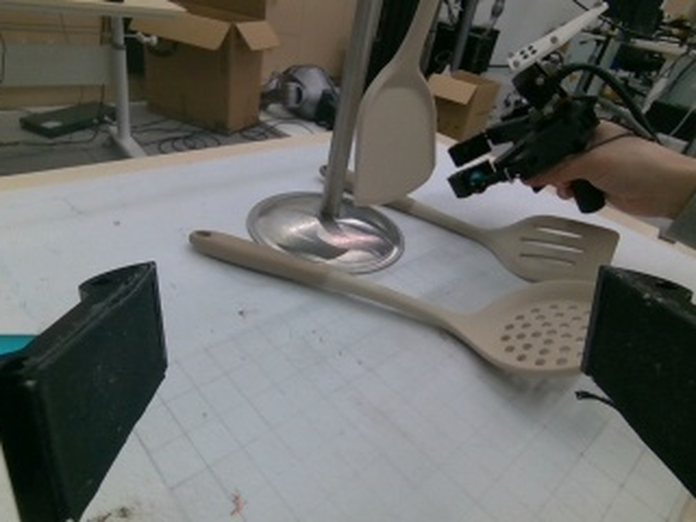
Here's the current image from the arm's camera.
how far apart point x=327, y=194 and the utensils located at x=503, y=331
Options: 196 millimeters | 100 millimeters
196 millimeters

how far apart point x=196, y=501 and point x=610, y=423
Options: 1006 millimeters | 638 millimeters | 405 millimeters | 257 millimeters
257 millimeters

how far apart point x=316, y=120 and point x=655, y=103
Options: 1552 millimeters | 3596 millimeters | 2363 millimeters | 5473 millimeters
2363 millimeters

